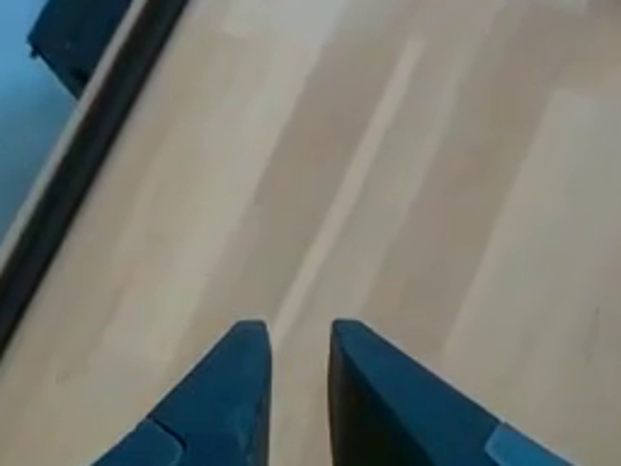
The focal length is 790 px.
Euclidean distance pixel x=416, y=1 to pixel x=141, y=248 (mm): 240
Euclidean distance pixel x=547, y=391 to pixel x=355, y=178 (mm): 166
Euclidean distance pixel x=127, y=326 to pixel x=175, y=117 (mm): 139
pixel x=6, y=52 z-depth (mm): 1441
pixel x=175, y=117 z distance from camera (mm): 509
pixel x=547, y=391 depth estimate (mm): 461
camera depth of pixel x=416, y=1 (mm): 521
pixel x=127, y=326 camera depth (mm): 479
